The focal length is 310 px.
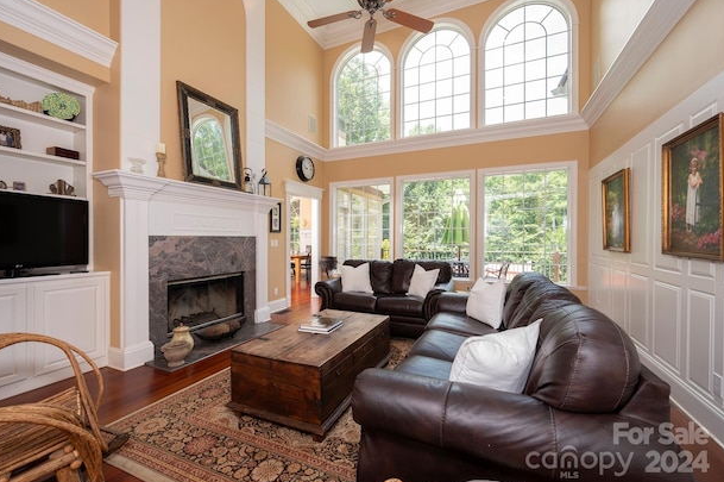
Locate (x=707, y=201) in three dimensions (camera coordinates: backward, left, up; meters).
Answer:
(-2.09, -2.25, 0.26)

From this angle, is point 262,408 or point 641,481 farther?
point 262,408

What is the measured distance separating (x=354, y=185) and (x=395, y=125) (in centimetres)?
140

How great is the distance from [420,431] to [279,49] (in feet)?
19.8

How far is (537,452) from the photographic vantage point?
106cm

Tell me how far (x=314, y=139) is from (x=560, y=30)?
451 centimetres

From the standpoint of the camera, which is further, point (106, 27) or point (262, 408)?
point (106, 27)

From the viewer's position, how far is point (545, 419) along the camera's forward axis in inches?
42.8

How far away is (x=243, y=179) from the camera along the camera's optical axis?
428cm

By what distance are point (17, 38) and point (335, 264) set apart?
16.7 feet

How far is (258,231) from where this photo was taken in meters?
4.57

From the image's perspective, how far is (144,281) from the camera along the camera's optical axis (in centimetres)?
308

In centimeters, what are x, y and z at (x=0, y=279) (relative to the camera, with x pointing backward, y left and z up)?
(-235, 279, -29)

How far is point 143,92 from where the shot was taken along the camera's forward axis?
3.12 meters

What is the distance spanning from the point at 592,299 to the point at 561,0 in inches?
180

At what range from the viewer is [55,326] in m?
2.60

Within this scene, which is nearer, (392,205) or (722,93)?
(722,93)

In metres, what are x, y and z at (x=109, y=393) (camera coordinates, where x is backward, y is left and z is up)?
(-2.47, 2.02, -1.22)

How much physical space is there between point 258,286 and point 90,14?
11.2 ft

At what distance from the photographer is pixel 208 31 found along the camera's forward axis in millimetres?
3850

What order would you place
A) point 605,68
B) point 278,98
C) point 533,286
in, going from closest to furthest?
1. point 533,286
2. point 605,68
3. point 278,98

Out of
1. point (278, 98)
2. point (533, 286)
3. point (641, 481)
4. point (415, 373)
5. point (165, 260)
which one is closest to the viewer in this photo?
point (641, 481)

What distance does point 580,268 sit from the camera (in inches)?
190
